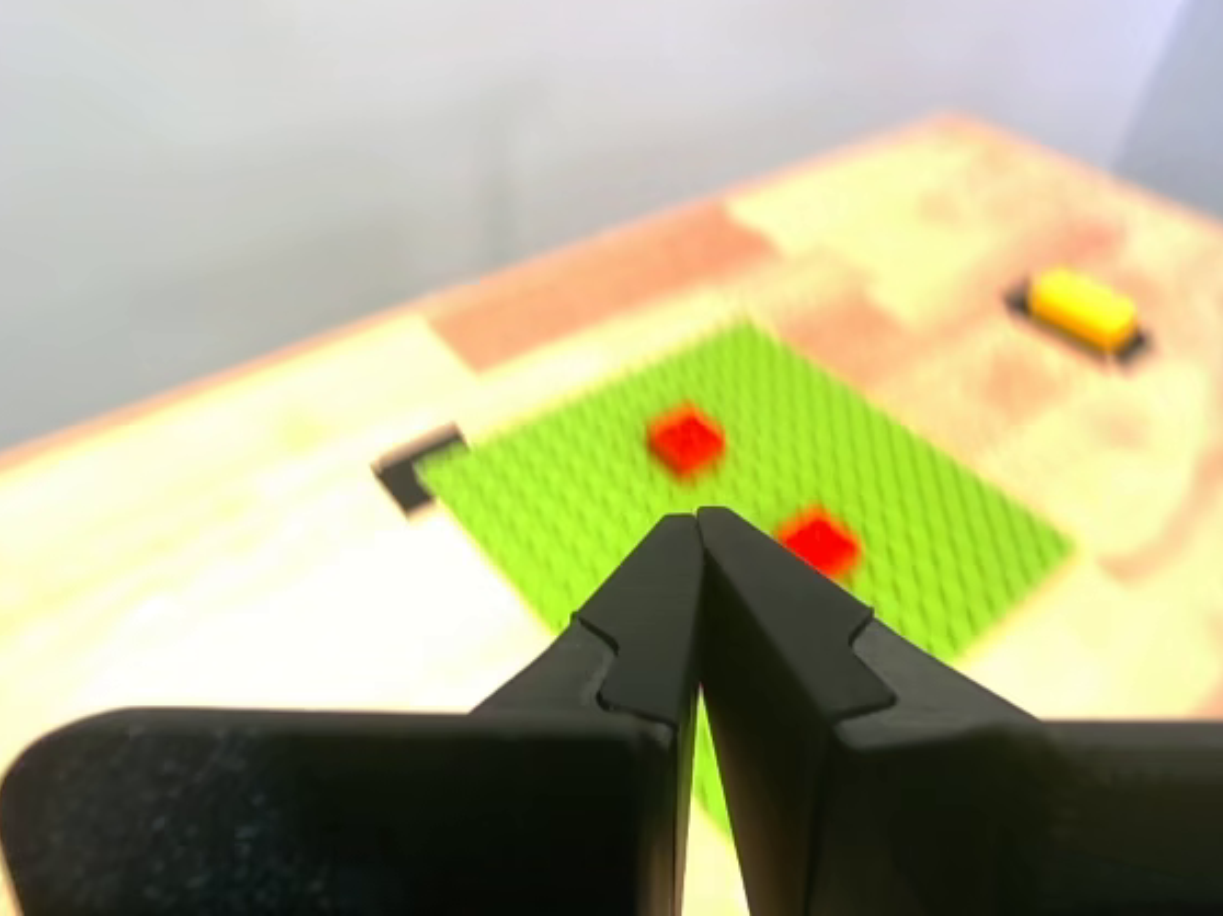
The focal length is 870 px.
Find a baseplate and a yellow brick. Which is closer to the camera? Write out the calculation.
Baseplate: pixel (555, 498), depth ≈ 45.7 cm
Yellow brick: pixel (1070, 301), depth ≈ 61.0 cm
Depths: 45.7 < 61.0
Closer: baseplate
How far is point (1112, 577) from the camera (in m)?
0.439
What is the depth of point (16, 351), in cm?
94.1
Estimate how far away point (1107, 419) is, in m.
0.538
